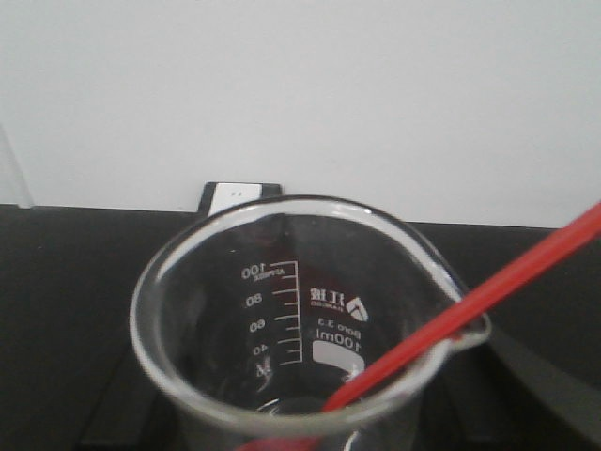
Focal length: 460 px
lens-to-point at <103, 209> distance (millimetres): 978
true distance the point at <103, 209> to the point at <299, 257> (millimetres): 948
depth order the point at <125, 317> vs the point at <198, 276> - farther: point at <125, 317>
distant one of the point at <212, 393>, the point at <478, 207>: point at <478, 207>
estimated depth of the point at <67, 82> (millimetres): 856
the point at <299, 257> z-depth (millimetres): 124
